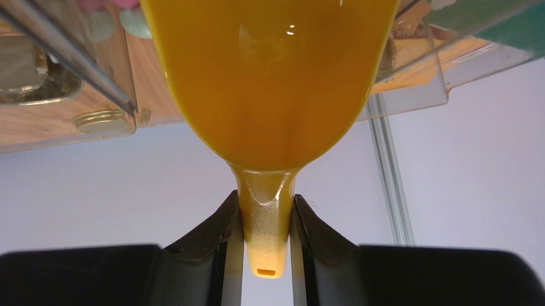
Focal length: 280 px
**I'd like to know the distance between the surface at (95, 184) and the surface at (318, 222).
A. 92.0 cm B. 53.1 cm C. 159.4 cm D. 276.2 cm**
B

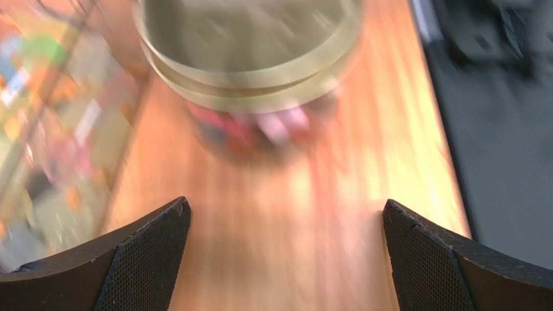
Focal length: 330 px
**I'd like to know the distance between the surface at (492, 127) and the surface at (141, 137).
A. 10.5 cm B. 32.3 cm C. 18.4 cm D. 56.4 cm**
C

